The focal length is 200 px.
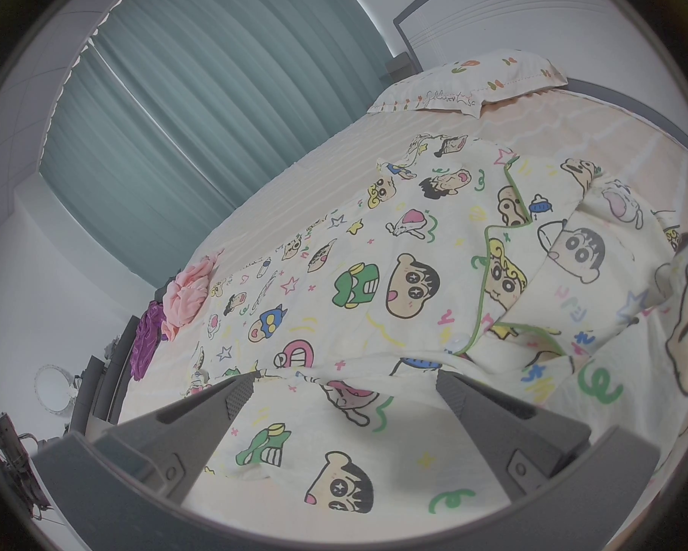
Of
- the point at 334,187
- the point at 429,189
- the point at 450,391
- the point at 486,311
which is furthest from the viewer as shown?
the point at 334,187

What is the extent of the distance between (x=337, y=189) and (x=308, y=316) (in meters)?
0.271

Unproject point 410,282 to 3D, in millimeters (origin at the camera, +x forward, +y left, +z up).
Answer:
(144, -50, -5)

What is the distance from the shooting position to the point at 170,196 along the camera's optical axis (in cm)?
124.4

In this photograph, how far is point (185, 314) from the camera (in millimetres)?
386

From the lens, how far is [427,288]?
0.137m

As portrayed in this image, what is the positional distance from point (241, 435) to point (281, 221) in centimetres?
40.2

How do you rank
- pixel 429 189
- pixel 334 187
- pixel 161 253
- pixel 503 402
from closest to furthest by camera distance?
pixel 503 402, pixel 429 189, pixel 334 187, pixel 161 253

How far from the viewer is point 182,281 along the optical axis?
1.461ft

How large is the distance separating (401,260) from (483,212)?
3.57 inches

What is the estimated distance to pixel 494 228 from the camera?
4.74 inches

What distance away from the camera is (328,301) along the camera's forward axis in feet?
0.605

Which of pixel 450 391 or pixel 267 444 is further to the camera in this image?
pixel 267 444

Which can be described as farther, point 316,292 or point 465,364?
point 316,292

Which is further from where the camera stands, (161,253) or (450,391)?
(161,253)

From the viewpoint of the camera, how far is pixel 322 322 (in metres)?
0.174

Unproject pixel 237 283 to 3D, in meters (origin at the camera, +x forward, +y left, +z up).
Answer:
(0.338, 0.199, -0.014)

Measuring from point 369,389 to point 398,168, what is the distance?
264 millimetres

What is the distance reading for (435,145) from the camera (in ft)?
0.771

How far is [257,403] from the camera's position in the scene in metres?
0.138

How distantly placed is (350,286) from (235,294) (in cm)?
24.5

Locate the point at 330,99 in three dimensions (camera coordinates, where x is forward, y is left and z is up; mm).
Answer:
(1074, 90, 1209)

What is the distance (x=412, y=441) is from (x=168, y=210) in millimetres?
2116
